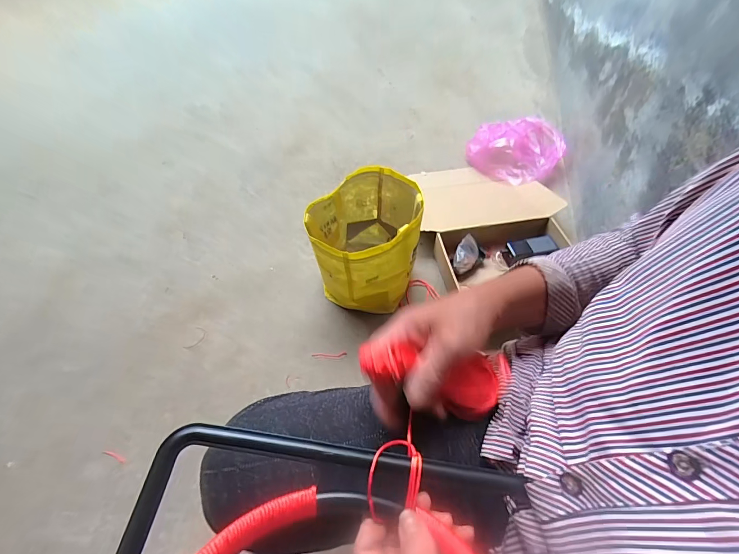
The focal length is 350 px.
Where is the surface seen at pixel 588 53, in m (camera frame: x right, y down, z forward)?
(0.669, -0.684, 1.069)

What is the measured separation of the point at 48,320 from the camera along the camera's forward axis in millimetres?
889

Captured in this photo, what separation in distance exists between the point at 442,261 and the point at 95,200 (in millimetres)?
1081

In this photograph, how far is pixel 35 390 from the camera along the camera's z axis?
0.768 meters

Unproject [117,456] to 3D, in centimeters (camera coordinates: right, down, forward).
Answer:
(-48.7, 34.7, 67.6)

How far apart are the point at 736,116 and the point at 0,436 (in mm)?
1440

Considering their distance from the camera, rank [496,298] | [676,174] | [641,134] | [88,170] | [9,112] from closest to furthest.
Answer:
1. [496,298]
2. [676,174]
3. [641,134]
4. [88,170]
5. [9,112]

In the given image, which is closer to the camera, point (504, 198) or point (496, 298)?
point (496, 298)

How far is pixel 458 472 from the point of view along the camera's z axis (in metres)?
0.279

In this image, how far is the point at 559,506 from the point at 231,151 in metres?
1.289

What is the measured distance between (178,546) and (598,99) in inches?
55.41

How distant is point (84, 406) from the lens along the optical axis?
72.6 cm

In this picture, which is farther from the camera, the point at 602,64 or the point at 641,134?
the point at 602,64

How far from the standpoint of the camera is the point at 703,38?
25.02 inches

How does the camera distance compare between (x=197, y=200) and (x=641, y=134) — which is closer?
(x=641, y=134)

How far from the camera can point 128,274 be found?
0.934m

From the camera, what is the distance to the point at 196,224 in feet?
3.451

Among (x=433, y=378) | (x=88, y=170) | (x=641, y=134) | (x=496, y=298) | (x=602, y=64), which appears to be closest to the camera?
(x=433, y=378)

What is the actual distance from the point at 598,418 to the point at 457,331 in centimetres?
14.9

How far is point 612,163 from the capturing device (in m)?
0.855

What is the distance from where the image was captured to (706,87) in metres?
0.602

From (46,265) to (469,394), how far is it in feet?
4.046

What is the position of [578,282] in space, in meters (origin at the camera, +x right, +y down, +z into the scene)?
(0.209, 0.005, 0.349)
